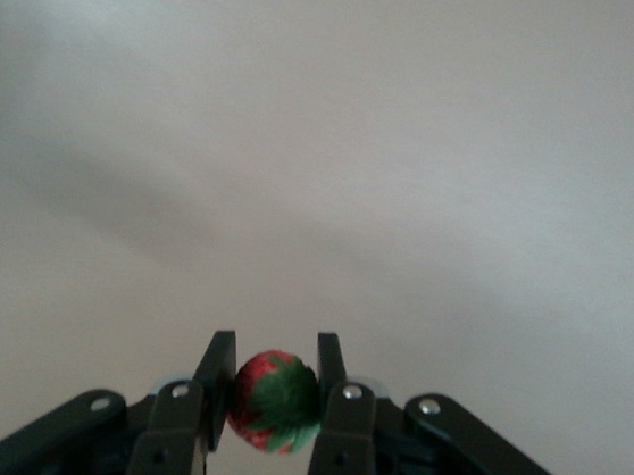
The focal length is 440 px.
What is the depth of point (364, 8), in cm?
28.9
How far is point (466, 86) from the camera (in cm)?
30.2
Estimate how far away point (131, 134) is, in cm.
29.2
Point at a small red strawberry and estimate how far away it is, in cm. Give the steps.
Position in the image: (275, 400)
Edges: (268, 451), (286, 352)
Apparent span = √((286 - 268)² + (451 - 352)²) = 101 px
Physical span ≈ 3.0 cm
Depth = focal length · physical span / apparent span = 440 · 3.0 / 101 = 13.1 cm
